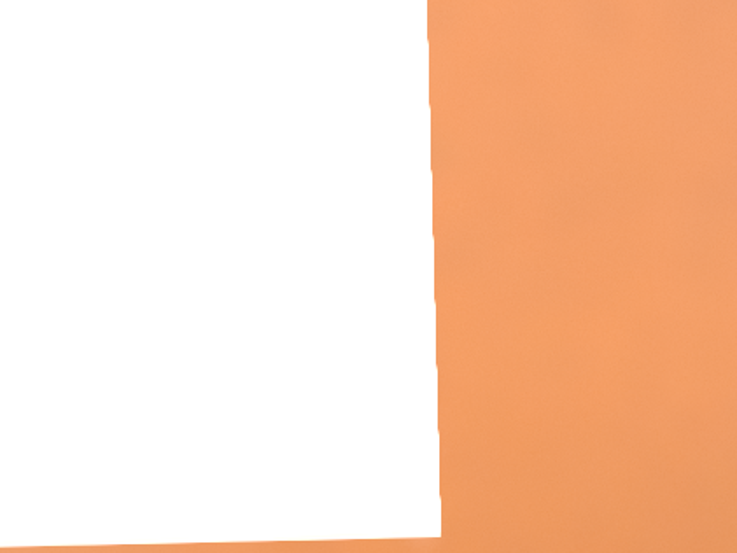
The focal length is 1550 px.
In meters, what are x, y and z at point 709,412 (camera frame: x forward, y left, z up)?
(3.24, -0.71, -0.28)

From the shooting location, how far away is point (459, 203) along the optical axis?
10.8 ft

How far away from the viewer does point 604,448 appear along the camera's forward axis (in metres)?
3.25

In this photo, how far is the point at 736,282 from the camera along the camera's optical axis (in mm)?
3247

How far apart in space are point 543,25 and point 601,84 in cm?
18

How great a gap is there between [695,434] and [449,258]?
2.07 ft

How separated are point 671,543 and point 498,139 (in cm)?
92

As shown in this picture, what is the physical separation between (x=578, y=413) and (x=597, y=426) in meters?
0.05

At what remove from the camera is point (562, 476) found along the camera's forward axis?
325cm

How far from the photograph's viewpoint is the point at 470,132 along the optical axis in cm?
328

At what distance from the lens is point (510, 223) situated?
10.7ft

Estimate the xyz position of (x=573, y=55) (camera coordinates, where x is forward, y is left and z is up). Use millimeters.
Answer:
(3278, -436, 471)

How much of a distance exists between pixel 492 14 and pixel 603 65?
0.26m

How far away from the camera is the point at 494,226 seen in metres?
3.27

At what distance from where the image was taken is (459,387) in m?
3.27

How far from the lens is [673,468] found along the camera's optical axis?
3.24m

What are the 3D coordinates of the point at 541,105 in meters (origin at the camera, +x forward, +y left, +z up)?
(3.28, -0.37, 0.36)
